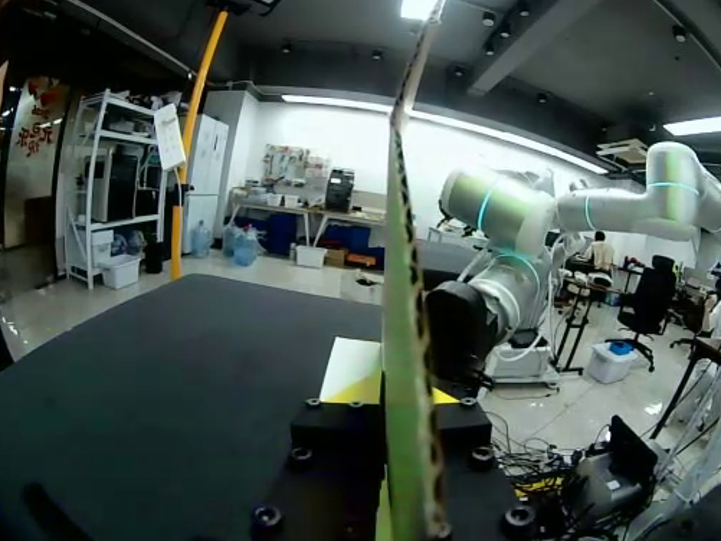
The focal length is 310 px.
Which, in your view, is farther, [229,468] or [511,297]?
[511,297]

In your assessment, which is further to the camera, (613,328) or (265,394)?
(613,328)

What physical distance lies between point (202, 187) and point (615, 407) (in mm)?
5175

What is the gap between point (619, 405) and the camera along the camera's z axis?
4.596 ft

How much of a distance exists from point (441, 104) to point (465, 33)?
4.566ft

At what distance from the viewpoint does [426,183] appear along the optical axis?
470.2 centimetres

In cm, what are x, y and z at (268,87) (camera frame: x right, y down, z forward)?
(-159.9, -299.1, 420.3)

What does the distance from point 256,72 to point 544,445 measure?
19.106 feet

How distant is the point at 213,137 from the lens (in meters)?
3.798

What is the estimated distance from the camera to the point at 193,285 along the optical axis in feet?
2.266

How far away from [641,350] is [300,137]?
566.7 cm

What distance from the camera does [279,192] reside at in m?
4.839

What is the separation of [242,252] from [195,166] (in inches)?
55.37

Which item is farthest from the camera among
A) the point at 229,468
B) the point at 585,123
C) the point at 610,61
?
the point at 585,123

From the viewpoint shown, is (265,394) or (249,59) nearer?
(265,394)

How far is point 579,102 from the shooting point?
341.6 cm

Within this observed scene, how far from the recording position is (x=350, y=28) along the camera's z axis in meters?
3.149

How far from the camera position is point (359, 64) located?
4005 mm

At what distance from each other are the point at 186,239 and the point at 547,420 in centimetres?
433.3

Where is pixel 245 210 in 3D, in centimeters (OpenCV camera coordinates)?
(-185.5, -93.6, 456.0)

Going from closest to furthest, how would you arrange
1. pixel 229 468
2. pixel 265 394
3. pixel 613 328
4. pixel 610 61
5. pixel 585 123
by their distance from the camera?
pixel 229 468, pixel 265 394, pixel 610 61, pixel 613 328, pixel 585 123

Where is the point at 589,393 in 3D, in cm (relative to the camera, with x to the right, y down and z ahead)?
(161.9, 91.8, 160.1)

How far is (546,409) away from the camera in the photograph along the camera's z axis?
58.00 inches
